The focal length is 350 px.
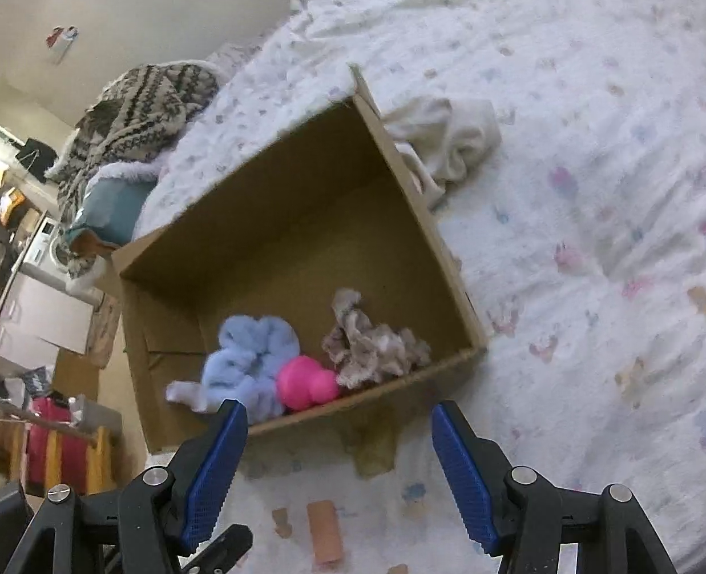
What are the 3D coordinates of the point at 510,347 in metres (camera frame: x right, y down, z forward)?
(0.109, 0.040, 0.224)

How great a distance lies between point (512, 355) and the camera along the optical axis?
217 millimetres

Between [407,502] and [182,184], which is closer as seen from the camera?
[407,502]

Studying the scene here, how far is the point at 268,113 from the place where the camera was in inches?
27.56

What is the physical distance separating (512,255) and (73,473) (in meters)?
1.937

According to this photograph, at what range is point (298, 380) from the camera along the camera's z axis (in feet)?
0.869

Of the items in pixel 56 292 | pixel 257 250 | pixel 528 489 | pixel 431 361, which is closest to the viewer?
pixel 528 489

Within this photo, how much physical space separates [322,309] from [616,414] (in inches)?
9.65

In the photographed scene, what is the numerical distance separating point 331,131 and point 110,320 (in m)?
2.561

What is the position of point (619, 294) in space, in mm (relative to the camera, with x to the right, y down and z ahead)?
(188, 0, 196)

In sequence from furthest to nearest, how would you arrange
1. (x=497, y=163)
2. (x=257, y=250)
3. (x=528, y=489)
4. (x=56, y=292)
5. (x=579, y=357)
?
(x=56, y=292) → (x=257, y=250) → (x=497, y=163) → (x=579, y=357) → (x=528, y=489)

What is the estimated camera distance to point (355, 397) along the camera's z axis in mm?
187

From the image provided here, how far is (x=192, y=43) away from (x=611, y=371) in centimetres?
178.8

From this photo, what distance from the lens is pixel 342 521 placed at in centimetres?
22.3

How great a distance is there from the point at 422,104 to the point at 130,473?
172.2 cm

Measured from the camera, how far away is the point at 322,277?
1.035ft

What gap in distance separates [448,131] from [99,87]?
5.869 ft

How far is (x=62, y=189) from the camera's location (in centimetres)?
96.5

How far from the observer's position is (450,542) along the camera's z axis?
17.2 cm

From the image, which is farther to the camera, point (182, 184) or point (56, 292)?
point (56, 292)

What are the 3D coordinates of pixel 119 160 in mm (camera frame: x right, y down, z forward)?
(-520, -300, 630)

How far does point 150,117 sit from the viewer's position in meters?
0.724

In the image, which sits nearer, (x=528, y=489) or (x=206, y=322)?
(x=528, y=489)
